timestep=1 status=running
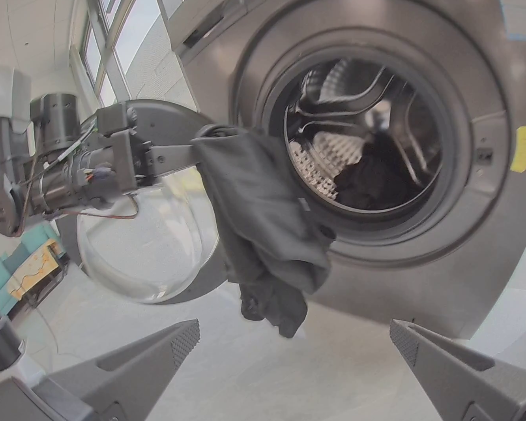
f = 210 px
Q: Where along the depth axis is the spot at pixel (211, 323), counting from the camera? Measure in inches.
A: 26.7
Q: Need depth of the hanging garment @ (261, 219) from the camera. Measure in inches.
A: 6.7
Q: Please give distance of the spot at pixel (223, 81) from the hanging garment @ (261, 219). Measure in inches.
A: 11.7
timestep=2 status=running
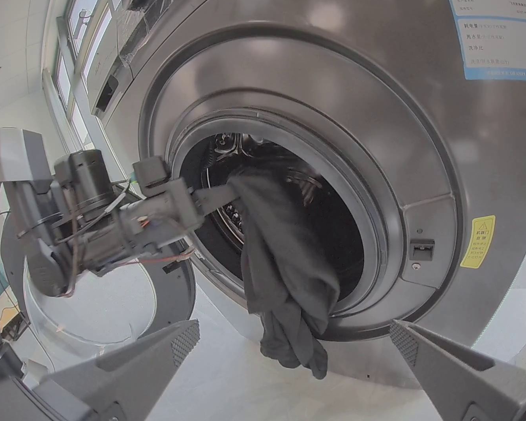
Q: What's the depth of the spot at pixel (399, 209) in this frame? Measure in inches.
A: 5.6
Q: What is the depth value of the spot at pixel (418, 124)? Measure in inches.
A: 3.9
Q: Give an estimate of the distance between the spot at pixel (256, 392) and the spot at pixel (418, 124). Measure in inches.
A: 26.4
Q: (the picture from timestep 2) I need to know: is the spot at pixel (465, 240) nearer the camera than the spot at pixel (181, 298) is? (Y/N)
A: Y
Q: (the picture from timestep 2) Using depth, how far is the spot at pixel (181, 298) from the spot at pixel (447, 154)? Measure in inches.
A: 18.2
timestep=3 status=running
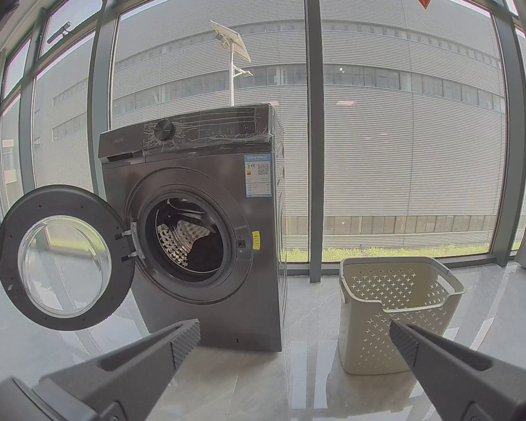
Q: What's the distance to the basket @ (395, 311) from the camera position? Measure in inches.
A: 16.7
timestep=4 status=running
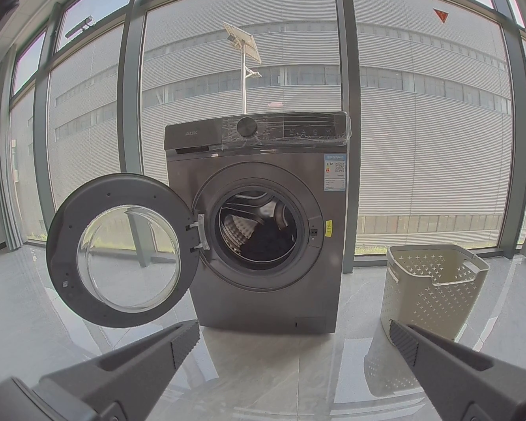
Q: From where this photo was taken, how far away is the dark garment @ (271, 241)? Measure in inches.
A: 30.8
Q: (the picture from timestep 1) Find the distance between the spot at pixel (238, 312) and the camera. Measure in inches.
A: 26.8
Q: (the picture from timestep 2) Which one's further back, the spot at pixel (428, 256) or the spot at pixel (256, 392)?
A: spot at pixel (256, 392)
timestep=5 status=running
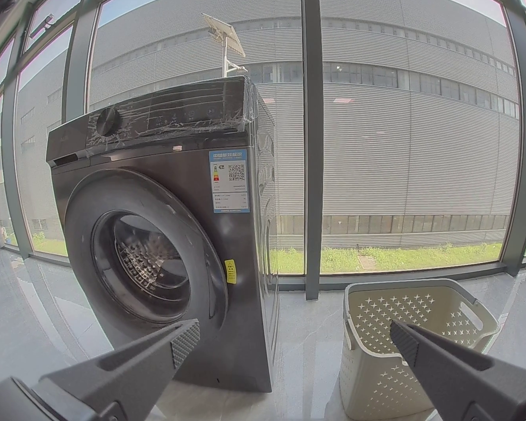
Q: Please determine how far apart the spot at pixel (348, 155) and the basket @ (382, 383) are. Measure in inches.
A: 33.2
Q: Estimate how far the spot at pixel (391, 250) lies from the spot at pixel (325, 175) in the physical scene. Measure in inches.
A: 21.4
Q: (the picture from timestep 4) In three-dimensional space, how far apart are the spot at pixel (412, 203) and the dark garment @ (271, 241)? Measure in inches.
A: 38.3
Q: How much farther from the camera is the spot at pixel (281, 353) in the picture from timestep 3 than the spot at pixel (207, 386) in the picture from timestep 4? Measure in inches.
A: 4.8
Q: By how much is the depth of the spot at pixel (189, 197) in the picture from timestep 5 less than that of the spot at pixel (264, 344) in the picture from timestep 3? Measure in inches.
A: 11.3
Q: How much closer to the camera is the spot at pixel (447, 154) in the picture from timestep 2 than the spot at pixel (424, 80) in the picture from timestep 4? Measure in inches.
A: 30.9
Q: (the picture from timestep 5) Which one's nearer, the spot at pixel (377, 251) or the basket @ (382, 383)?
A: basket @ (382, 383)
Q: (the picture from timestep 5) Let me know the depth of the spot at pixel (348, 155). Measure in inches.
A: 33.5
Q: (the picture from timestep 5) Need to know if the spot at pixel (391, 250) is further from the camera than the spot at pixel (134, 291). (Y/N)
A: Y
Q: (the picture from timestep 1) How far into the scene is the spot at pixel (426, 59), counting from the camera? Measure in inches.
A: 5.8
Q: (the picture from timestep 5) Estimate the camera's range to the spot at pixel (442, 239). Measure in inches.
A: 34.9
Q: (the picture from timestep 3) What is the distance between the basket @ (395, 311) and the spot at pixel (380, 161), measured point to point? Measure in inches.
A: 32.6
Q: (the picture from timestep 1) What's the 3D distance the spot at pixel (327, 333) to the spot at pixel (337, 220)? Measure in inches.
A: 13.3
